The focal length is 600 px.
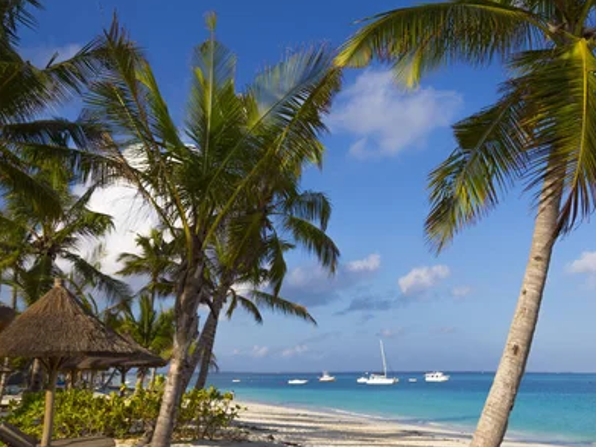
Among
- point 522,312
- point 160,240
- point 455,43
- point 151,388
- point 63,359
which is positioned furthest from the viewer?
point 160,240

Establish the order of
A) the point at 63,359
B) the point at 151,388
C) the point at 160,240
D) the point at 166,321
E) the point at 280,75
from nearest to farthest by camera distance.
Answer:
the point at 280,75, the point at 63,359, the point at 151,388, the point at 160,240, the point at 166,321

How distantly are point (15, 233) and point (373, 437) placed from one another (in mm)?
13956

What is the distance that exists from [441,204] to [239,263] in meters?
5.33

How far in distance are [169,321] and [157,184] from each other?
77.9 ft

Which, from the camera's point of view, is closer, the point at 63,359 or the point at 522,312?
the point at 522,312

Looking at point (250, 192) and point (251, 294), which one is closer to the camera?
point (250, 192)

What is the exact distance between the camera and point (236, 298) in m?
25.3

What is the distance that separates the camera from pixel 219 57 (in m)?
8.67

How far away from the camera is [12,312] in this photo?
513cm

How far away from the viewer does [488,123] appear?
5.95 metres

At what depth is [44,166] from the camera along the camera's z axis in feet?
40.0

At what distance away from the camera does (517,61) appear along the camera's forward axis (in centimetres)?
631

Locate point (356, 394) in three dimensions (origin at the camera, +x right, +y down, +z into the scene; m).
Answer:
(7.72, 22.43, 77.85)

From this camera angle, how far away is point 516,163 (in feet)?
19.4

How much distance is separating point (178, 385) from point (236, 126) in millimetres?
3622

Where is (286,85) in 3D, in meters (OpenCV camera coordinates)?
(-0.15, -1.89, 8.22)

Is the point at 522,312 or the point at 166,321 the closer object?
the point at 522,312

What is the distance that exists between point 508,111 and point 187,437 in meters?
9.67

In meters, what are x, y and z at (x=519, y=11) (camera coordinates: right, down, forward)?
(2.18, -2.09, 5.74)

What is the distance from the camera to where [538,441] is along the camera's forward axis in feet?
77.4

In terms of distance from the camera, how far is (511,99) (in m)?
5.79

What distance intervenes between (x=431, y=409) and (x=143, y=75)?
138 feet
